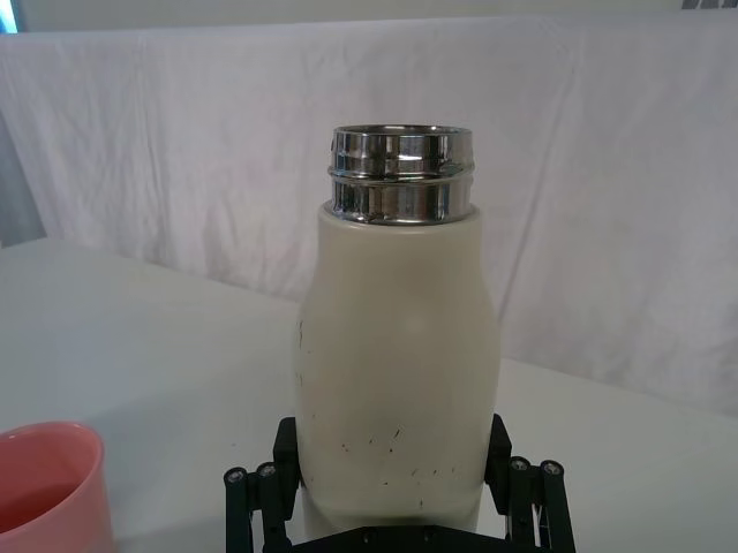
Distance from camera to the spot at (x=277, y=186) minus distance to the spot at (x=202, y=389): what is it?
20.0 cm.
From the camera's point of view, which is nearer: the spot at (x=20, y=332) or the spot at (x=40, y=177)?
The spot at (x=20, y=332).
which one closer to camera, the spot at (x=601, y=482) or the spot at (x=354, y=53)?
The spot at (x=601, y=482).
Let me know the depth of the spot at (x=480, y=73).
43.1 cm.
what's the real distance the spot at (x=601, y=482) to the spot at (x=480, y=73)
36.2 cm.
